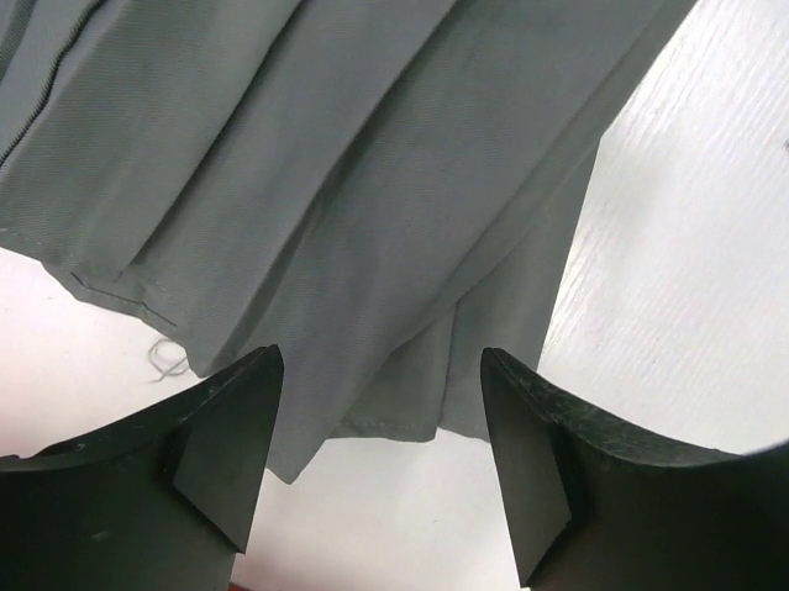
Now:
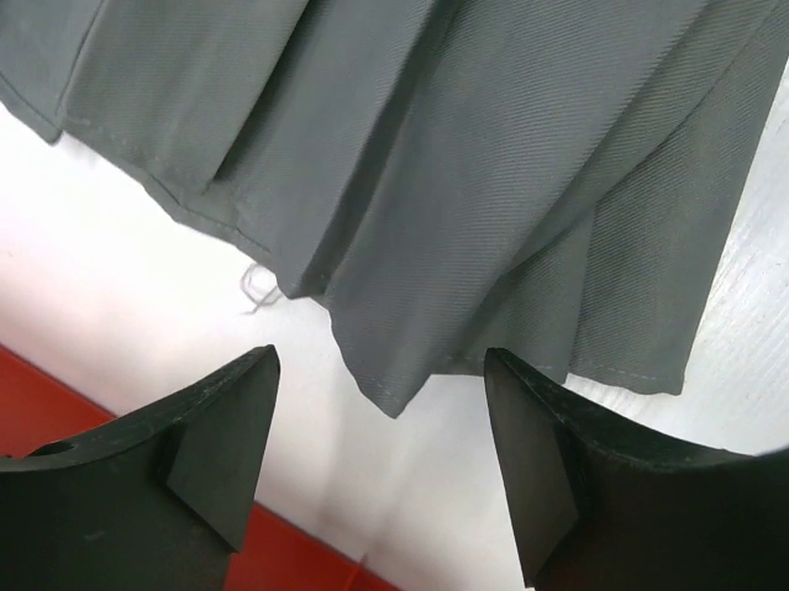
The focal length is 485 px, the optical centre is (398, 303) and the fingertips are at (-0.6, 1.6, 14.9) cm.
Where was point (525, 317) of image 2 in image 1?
[405, 386]
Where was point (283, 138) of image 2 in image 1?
[195, 230]
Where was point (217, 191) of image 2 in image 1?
[127, 275]
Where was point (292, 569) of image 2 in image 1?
out of view
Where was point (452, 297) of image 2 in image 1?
[357, 363]
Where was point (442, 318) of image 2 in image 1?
[346, 382]
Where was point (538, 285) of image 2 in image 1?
[416, 360]
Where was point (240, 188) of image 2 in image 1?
[149, 270]
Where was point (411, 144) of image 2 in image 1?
[325, 231]
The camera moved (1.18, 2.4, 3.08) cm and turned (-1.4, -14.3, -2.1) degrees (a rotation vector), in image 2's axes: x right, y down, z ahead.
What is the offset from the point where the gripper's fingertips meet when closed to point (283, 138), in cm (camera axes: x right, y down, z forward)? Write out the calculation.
Match in image 1: (195, 230)
Lens distortion: small
Corrected for the turn = (195, 230) rotated by (1.4, 14.3, 2.1) degrees = (329, 218)
Disparity in y = 218 − 138 = 80 px
Pixels from centre = 218 − 303 = -85 px
Depth = (focal length × move down − pixels from centre × move ahead) / disparity = (485 × 2.4 − (-85) × 3.08) / 80 = (1164 − (-261.8)) / 80 = 1425.8 / 80 = 17.8 cm
Right of the camera = (x − centre x) × depth / focal length = (283 − 398) × 17.8 / 485 = -4.2 cm
Down from the camera = (y − centre y) × depth / focal length = (138 − 303) × 17.8 / 485 = -6.1 cm
From the fingertips = (right, down, depth) − fingertips = (-4.2, -6.1, 17.8) − (-0.6, 1.6, 14.9) = (-3.6, -7.7, 2.9) cm
Would the fingertips close on that exact spot? no
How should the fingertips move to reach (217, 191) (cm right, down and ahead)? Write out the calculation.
Match in image 1: (127, 275)
Lens distortion: small
Corrected for the turn = (127, 275) rotated by (1.4, 14.3, 2.1) degrees = (270, 259)
Disparity in y = 259 − 191 = 68 px
Pixels from centre = 259 − 303 = -44 px
Depth = (focal length × move down − pixels from centre × move ahead) / disparity = (485 × 2.4 − (-44) × 3.08) / 68 = (1164 − (-135.52)) / 68 = 1299.52 / 68 = 19.1 cm
Right of the camera = (x − centre x) × depth / focal length = (217 − 398) × 19.1 / 485 = -7.1 cm
Down from the camera = (y − centre y) × depth / focal length = (191 − 303) × 19.1 / 485 = -4.4 cm
From the fingertips = (right, down, depth) − fingertips = (-7.1, -4.4, 19.1) − (-0.6, 1.6, 14.9) = (-6.5, -6.0, 4.2) cm
Would the fingertips close on that exact spot? no
